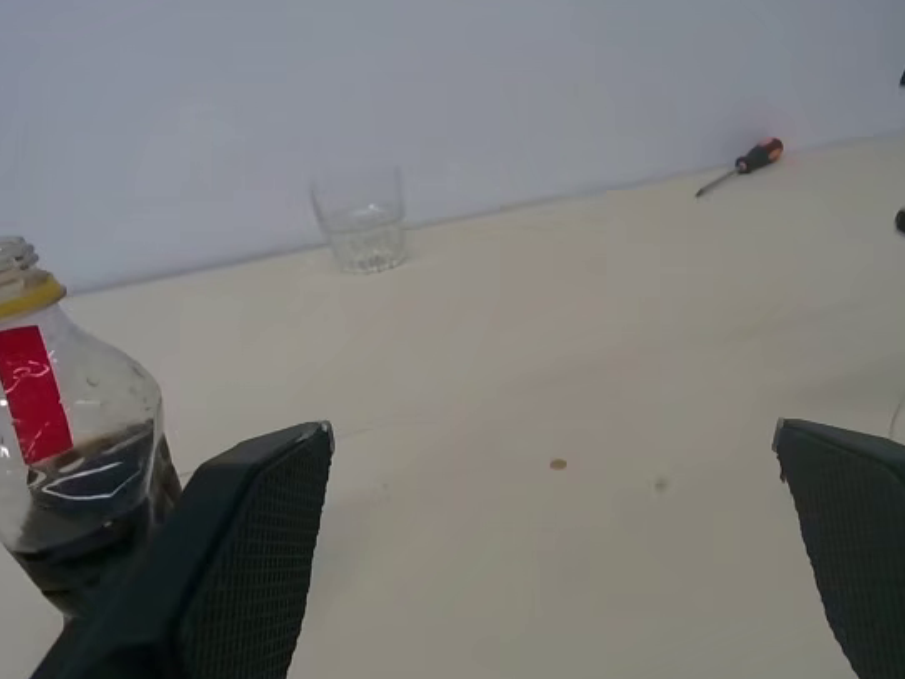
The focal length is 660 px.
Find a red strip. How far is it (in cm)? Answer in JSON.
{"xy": [20, 356], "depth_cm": 17.4}
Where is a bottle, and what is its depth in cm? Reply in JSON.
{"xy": [72, 477], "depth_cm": 18.0}
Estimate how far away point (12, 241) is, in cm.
18.0
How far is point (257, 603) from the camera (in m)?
0.072
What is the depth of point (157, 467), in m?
0.211
